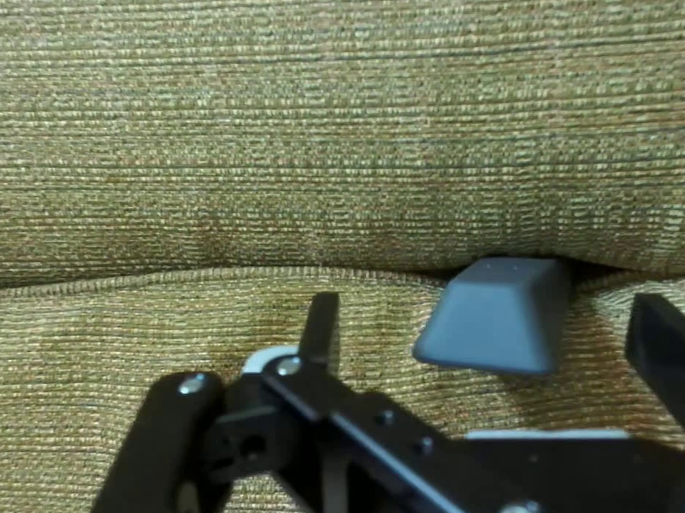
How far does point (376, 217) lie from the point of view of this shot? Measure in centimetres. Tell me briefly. The distance from the camera to point (376, 217) is 23.0 centimetres.
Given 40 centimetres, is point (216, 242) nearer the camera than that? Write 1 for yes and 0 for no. 1
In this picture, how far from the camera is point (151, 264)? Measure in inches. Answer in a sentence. Seen from the camera, point (151, 264) lies at a depth of 10.5 inches.
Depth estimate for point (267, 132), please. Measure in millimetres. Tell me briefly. Point (267, 132) appears at a camera distance of 224 millimetres.
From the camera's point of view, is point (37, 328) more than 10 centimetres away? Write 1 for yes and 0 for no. 1
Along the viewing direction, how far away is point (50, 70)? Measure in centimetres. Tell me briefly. Looking through the camera, point (50, 70) is about 23.6 centimetres away.
